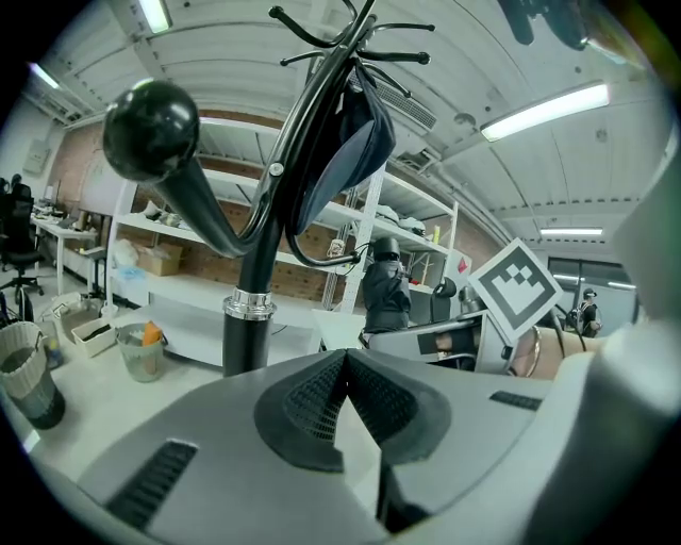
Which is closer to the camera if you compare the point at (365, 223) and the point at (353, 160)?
point at (353, 160)
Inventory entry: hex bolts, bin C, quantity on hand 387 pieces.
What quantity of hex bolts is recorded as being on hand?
387 pieces
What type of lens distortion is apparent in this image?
Fisheye distortion
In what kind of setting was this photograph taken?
It was taken indoors, in a workshop or office space with shelving.
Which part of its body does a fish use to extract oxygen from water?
A fish uses its gills to extract oxygen from water.
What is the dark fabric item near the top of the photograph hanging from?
It is hanging from a black coat stand with curved hooks.
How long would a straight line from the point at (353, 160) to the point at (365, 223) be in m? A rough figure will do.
1.0
